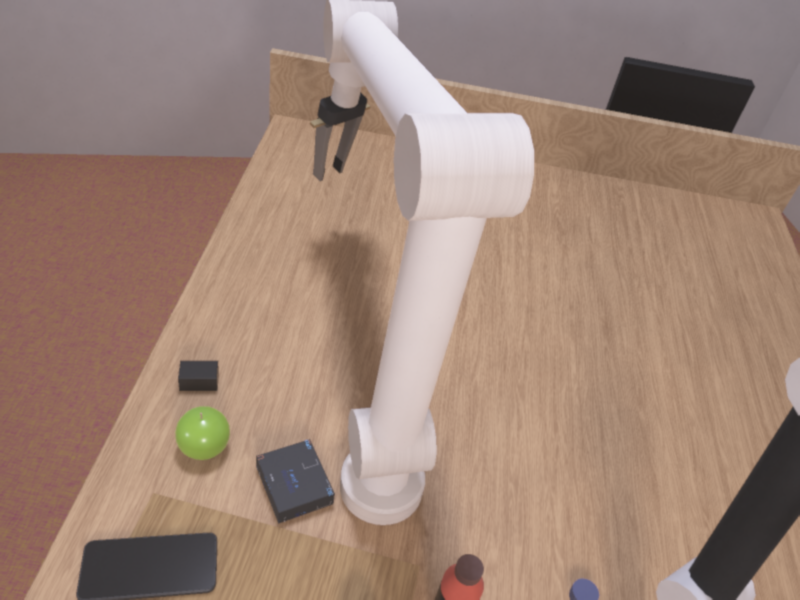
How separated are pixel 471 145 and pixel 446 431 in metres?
0.593

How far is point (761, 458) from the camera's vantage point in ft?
1.967

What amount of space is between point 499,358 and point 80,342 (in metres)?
1.578

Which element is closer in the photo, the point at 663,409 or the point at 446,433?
the point at 446,433

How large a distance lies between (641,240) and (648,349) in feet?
1.002

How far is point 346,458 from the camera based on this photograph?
0.971 metres

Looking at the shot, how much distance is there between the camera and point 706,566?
677 millimetres

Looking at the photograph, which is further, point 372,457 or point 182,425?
point 182,425

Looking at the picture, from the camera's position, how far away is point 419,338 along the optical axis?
0.709m

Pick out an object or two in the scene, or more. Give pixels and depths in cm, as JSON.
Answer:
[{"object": "phone", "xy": [148, 567], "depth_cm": 85.6}, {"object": "bottle", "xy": [462, 580], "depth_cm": 77.9}]

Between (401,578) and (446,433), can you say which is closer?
(401,578)

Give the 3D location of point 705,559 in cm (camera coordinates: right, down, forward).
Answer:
(28.2, 24.0, 67.8)

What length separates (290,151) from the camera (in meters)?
1.524

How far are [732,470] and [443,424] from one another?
0.431 m

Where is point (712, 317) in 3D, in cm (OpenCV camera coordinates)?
(56.3, 3.2, 132.1)

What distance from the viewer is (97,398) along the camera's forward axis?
2.126 meters

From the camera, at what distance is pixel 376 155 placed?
5.104 feet

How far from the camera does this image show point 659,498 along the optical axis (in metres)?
1.028
